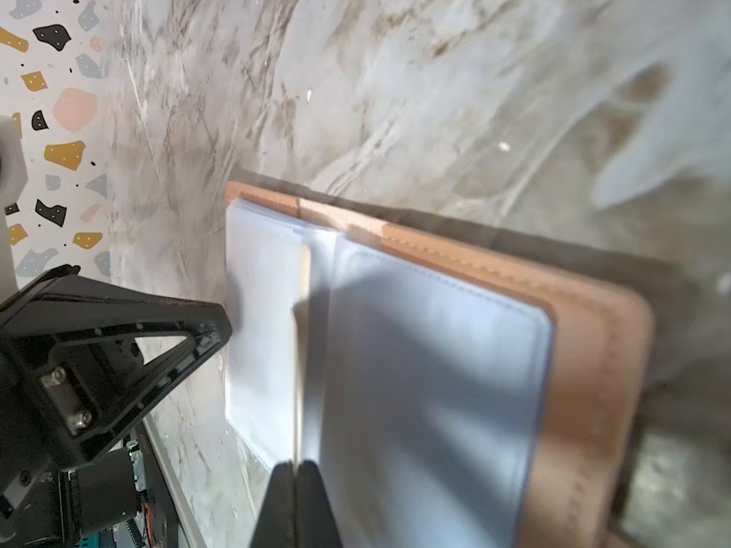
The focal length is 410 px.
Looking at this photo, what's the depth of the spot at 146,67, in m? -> 0.302 m
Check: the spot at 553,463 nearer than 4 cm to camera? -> No
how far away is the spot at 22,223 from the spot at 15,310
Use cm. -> 53.1 cm
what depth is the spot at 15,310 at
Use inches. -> 5.5 in
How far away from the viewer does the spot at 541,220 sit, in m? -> 0.086 m
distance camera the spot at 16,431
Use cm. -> 13.5 cm
